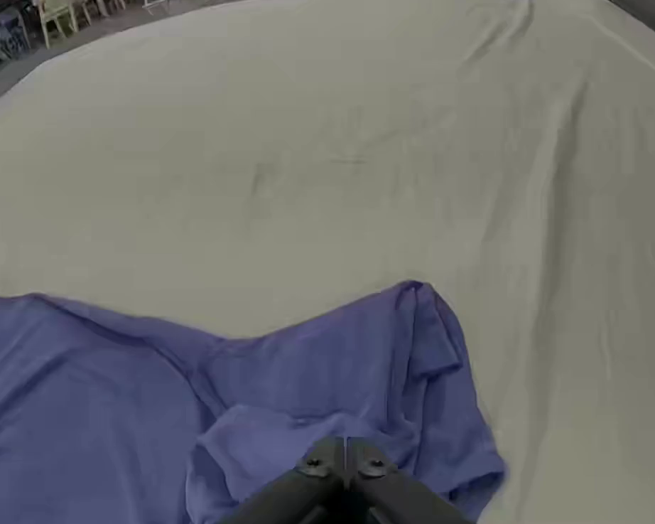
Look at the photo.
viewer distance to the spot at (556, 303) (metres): 0.284
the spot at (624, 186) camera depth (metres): 0.349
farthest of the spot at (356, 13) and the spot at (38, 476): spot at (356, 13)
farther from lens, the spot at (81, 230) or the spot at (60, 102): spot at (60, 102)
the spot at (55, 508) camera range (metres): 0.231
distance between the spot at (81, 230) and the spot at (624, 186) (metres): 0.629
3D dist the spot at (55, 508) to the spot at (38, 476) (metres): 0.036
